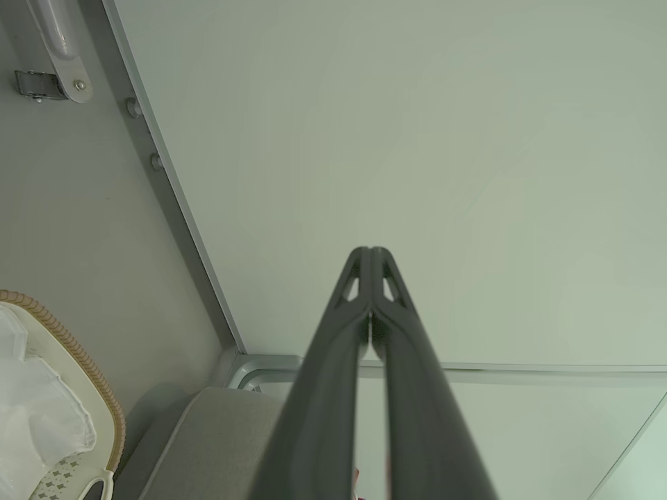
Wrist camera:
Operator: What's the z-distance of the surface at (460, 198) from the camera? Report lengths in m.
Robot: 0.610 meters
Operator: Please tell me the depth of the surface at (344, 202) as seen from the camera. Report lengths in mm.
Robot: 660 millimeters
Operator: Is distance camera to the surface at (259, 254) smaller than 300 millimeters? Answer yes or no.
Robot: No
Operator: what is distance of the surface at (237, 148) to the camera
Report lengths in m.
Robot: 0.630 meters
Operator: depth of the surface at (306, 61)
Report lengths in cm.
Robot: 52.4 centimeters
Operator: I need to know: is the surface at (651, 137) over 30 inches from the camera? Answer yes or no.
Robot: No
